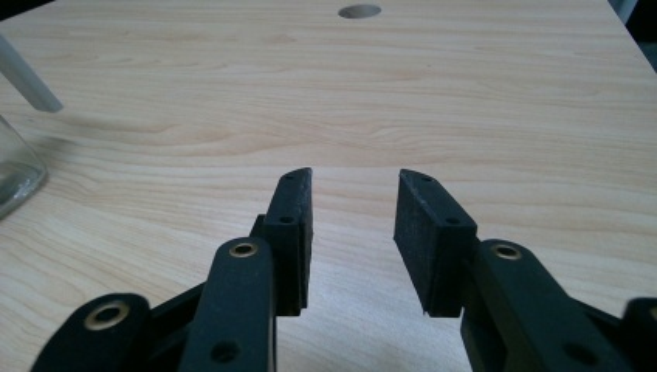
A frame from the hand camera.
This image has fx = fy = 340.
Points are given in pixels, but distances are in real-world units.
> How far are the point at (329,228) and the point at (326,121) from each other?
3.8 in
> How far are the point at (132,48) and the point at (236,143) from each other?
9.7 in
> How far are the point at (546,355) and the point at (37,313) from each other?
8.1 in
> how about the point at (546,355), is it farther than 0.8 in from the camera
yep
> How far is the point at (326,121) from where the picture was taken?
9.7 in
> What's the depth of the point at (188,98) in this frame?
11.4 in
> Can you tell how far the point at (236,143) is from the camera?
9.4 in
